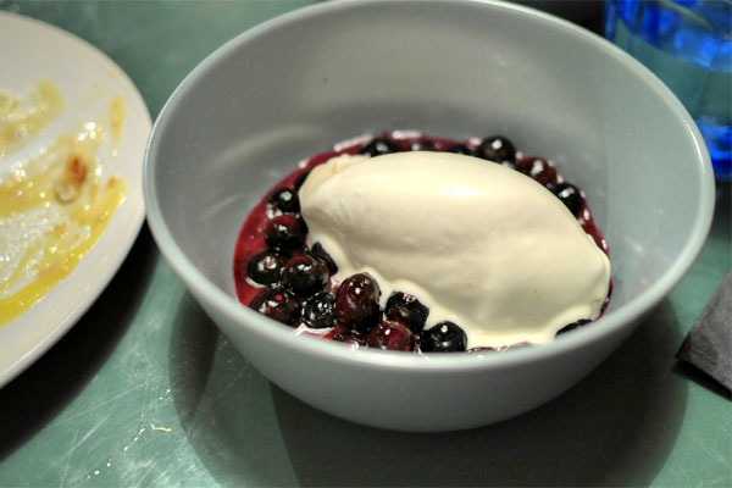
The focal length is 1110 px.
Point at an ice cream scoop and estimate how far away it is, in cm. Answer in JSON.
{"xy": [458, 242], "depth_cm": 26.0}
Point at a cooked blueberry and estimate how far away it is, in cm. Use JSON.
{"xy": [358, 303], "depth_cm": 25.4}
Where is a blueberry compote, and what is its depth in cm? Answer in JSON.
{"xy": [355, 300], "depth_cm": 25.4}
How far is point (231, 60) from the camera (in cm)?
28.5
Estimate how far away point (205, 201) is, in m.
0.281
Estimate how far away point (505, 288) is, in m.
0.258
